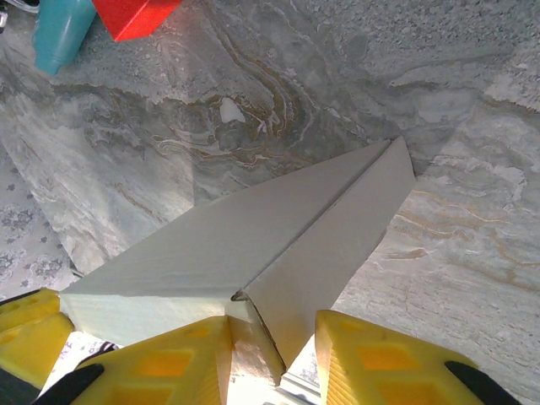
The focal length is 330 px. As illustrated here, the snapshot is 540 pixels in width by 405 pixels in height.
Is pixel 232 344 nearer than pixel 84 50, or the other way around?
pixel 232 344

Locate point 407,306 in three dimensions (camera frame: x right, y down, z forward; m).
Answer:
(0.093, 0.071, 0.223)

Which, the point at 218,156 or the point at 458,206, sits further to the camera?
the point at 218,156

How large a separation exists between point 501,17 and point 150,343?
164 mm

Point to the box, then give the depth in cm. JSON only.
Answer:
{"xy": [244, 245], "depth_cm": 12.0}

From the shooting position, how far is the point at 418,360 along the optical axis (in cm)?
6.4

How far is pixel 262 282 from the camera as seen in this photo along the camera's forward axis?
0.090 metres

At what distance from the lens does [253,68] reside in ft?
0.657

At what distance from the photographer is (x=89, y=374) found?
0.200 ft

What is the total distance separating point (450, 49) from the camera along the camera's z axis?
14.0 cm

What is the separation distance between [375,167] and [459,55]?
0.058 m

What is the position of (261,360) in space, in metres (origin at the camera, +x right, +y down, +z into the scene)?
(-0.003, 0.043, 0.090)

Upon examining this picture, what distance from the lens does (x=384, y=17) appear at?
0.148m

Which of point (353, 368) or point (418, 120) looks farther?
point (418, 120)

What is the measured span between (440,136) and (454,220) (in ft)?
0.157

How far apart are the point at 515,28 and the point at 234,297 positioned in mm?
143

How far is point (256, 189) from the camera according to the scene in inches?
8.85

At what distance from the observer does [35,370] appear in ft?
0.644
